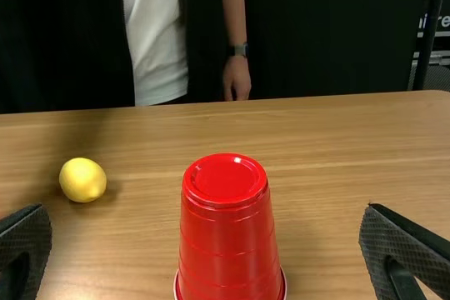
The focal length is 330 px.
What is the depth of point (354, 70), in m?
0.823
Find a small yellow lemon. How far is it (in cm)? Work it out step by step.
Pixel: (82, 177)
Opposite edges: (59, 180), (106, 180)
Span in pixels = 106 - 59 = 47 px
True span ~ 5.5 cm
Depth = focal length * true span / span in pixels = 330 * 5.5 / 47 = 38.6 cm
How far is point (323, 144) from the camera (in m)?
0.480
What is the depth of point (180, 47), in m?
0.670
